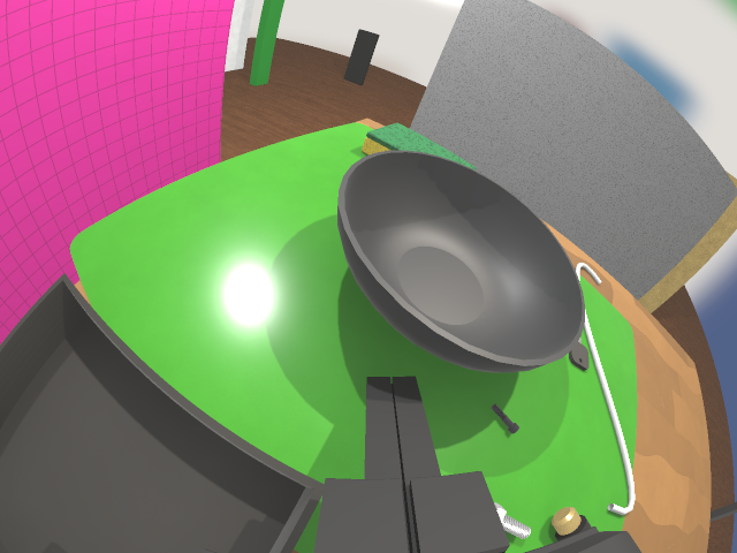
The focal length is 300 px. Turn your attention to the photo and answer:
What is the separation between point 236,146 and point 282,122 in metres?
0.456

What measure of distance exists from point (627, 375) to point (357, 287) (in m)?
0.285

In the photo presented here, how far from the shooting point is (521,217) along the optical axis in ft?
0.710

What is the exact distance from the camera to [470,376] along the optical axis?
0.164 meters

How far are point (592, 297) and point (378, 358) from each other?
0.894 feet

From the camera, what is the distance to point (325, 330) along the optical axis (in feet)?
0.514

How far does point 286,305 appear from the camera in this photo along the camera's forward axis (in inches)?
6.24

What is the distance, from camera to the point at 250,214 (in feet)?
0.635

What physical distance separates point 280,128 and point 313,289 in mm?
1796

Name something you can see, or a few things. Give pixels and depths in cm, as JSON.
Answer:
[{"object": "plug", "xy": [569, 523], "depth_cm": 9.6}, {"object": "key", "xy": [579, 356], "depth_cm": 19.8}, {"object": "bowl", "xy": [458, 263], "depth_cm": 22.0}, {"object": "bolt", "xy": [506, 419], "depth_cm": 14.5}]

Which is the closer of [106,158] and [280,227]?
[280,227]

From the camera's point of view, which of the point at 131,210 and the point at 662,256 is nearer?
the point at 131,210

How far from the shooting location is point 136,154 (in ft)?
1.218

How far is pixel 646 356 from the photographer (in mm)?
242

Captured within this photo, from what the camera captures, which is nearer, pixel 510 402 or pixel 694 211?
pixel 510 402

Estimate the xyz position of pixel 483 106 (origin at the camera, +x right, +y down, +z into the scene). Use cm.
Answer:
(24.0, -35.5, 52.0)

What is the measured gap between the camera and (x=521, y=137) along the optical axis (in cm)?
52.1

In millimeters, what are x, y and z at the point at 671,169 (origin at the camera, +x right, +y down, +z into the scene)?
(640, -225, 362)
